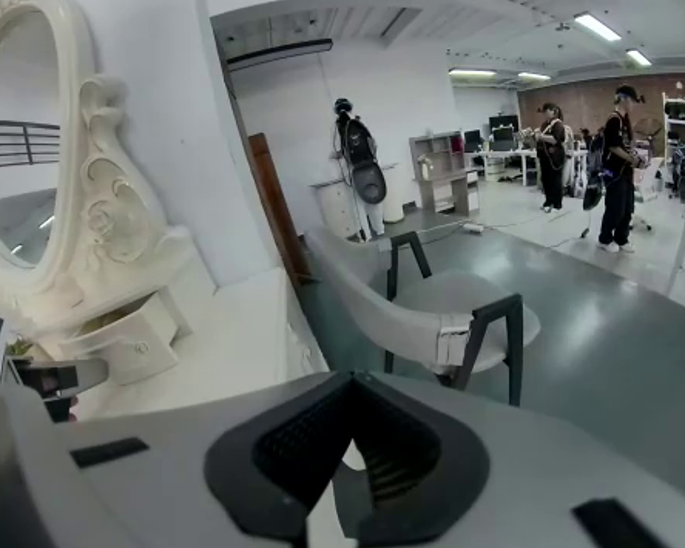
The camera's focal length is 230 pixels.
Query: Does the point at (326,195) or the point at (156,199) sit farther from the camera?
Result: The point at (326,195).
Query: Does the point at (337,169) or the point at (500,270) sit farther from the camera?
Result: The point at (337,169).
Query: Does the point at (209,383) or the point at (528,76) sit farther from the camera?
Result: The point at (528,76).
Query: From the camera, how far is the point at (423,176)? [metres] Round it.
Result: 3.2 m.
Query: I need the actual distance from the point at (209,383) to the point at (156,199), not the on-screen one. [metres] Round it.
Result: 0.3 m.
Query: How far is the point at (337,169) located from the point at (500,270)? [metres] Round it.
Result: 2.3 m.
